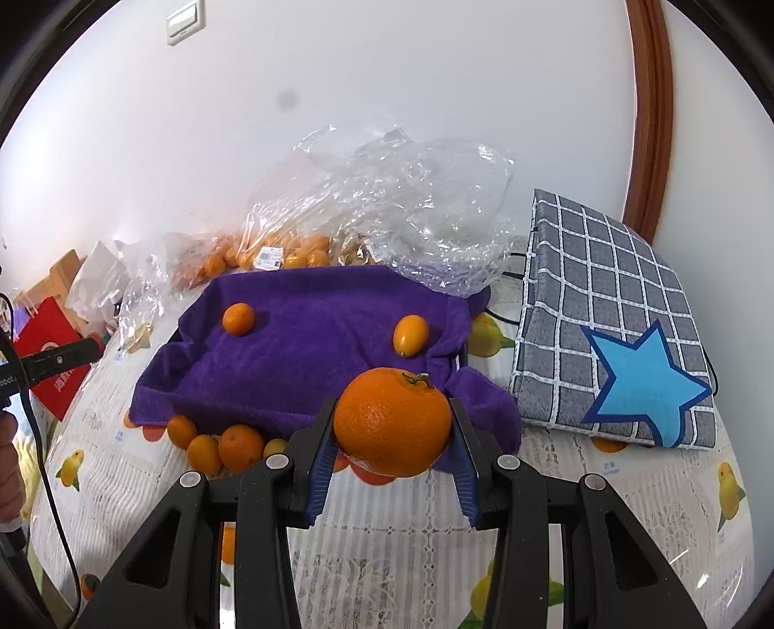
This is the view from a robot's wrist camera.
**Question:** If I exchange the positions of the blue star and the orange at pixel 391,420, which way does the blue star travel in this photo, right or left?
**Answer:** left

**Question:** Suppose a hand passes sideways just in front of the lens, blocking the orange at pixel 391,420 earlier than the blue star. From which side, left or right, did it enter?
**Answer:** left

